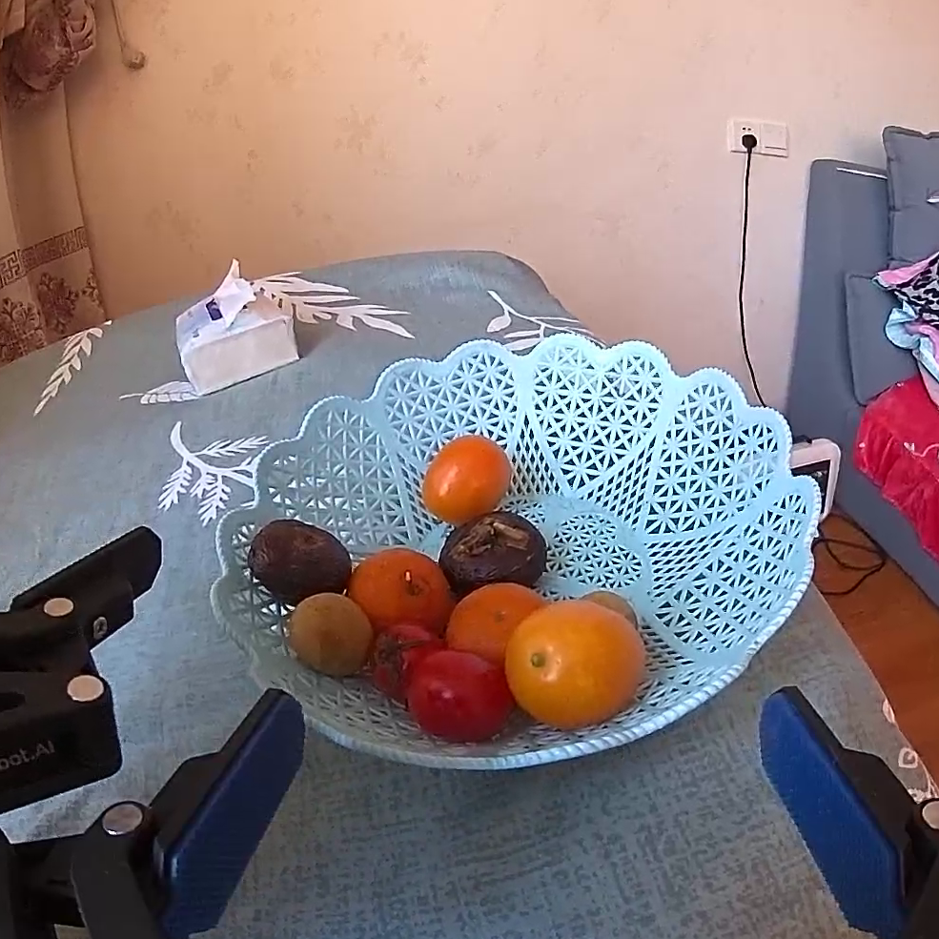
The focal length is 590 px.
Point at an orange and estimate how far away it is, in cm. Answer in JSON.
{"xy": [572, 659], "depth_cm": 14.7}
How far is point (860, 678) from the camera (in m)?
0.19
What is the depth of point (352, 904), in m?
0.14
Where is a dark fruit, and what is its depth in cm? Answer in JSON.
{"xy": [296, 560], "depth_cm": 19.2}
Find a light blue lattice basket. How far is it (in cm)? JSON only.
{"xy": [657, 487], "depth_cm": 25.4}
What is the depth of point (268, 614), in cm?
18.5
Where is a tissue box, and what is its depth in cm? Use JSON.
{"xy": [238, 332], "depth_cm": 39.6}
